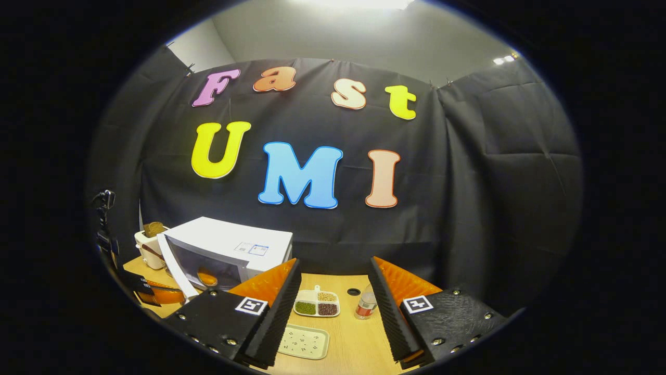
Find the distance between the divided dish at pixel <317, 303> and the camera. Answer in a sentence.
In this image, the depth of the divided dish at pixel <317, 303> is roughly 0.432 metres.
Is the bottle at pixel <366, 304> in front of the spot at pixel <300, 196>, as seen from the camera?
yes
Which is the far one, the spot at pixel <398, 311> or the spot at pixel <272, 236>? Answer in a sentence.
In terms of distance to the camera, between the spot at pixel <398, 311> and the spot at pixel <272, 236> the larger belongs to the spot at pixel <272, 236>.
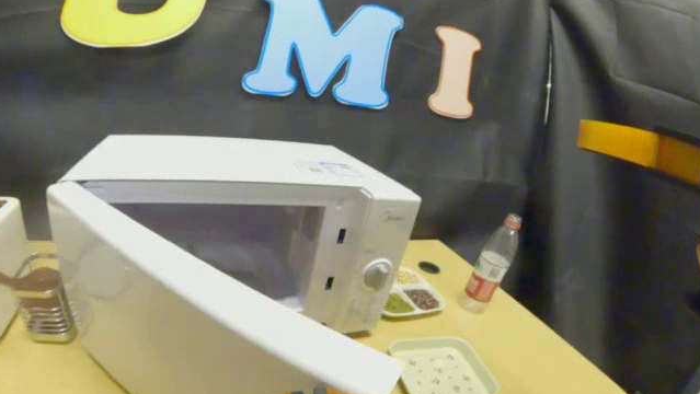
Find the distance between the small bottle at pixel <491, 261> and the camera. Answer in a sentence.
In this image, the depth of the small bottle at pixel <491, 261> is roughly 0.648 metres.
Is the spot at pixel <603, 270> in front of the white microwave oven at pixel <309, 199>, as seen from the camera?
no
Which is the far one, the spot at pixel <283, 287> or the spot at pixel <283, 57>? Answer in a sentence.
In terms of distance to the camera, between the spot at pixel <283, 287> and the spot at pixel <283, 57> the larger belongs to the spot at pixel <283, 57>.
